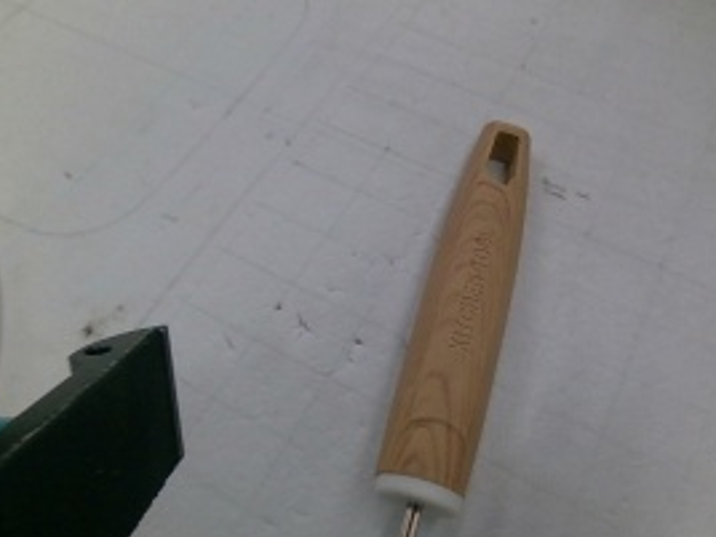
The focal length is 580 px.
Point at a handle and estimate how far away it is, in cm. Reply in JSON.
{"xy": [436, 418], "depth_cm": 13.4}
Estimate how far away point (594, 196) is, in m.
0.191
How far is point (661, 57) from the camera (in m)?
0.224
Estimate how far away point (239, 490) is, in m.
0.143
